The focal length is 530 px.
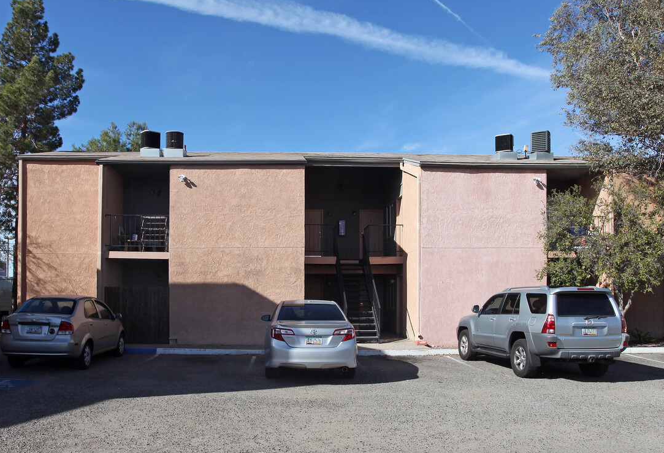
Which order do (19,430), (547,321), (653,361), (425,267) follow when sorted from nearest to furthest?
(19,430) → (547,321) → (653,361) → (425,267)

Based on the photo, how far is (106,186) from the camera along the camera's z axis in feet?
51.1

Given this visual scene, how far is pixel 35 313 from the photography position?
9.91 meters

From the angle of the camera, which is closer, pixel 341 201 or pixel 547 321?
pixel 547 321

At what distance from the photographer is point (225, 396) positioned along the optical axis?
781 centimetres

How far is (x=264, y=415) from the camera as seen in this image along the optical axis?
6727 millimetres

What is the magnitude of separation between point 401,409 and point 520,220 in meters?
9.38

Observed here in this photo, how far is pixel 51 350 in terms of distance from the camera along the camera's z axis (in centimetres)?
965

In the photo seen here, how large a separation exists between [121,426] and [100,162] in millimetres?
10796

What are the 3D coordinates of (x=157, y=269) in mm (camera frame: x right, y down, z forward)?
(-5567, 1384, 17127)

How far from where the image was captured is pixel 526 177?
15136mm

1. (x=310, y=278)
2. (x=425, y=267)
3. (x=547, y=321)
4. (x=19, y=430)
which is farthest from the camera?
(x=310, y=278)

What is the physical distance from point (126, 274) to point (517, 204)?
12168mm

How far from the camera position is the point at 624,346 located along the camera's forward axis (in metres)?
9.30

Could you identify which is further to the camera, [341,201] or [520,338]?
[341,201]

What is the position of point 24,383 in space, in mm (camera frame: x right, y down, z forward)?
(-4940, 2516, 8629)

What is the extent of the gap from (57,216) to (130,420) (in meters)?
10.8

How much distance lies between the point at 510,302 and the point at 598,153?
22.9 feet

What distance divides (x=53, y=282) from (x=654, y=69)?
17699 millimetres

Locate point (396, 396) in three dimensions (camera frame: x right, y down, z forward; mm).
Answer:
(984, 2561, 8021)

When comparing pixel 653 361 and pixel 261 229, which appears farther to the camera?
pixel 261 229

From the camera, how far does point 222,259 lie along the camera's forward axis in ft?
48.1

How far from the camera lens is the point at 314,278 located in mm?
18933
